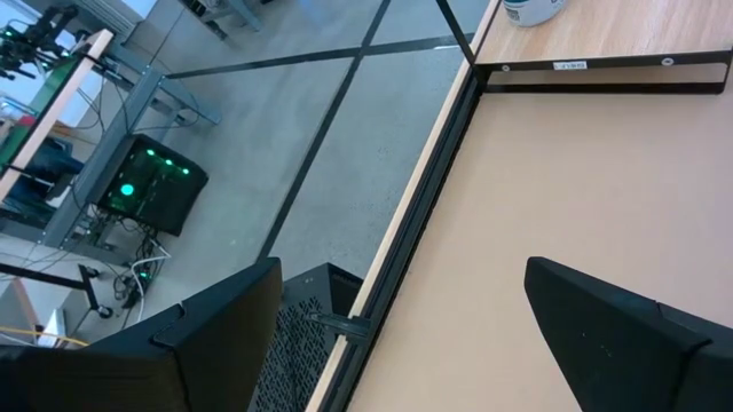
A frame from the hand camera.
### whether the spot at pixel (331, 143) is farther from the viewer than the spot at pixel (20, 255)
no

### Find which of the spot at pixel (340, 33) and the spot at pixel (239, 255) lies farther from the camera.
the spot at pixel (340, 33)

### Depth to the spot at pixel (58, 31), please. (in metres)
1.94 m

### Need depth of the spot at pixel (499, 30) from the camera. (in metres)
0.42 m

